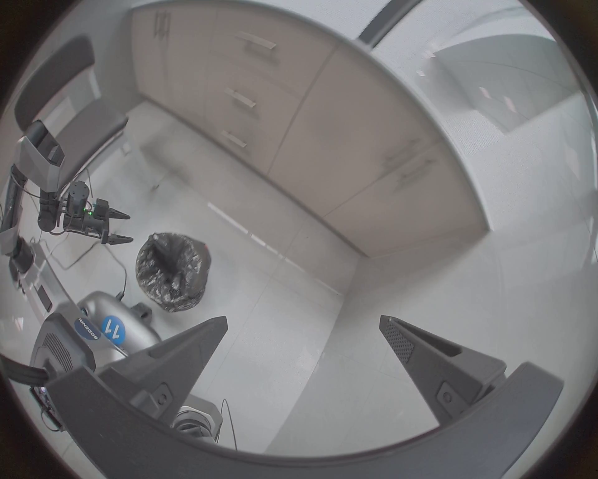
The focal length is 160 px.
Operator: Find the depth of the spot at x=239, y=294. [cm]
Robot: 71.3 centimeters
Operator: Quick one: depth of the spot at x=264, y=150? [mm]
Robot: 649 millimeters
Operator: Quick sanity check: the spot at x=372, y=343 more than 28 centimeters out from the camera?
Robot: Yep
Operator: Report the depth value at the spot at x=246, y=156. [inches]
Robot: 28.8 inches
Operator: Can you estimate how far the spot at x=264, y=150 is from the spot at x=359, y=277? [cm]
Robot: 86.6 centimeters
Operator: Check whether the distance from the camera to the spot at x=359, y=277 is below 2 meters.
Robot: Yep
